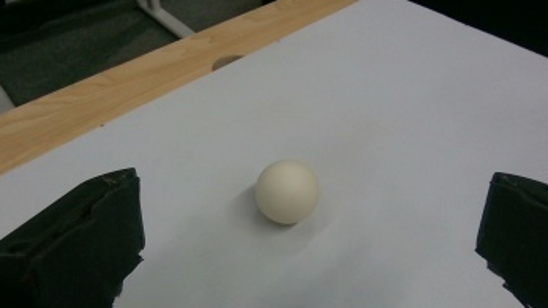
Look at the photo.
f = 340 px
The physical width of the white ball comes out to 0.038 m.
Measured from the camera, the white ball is 0.201 m away.
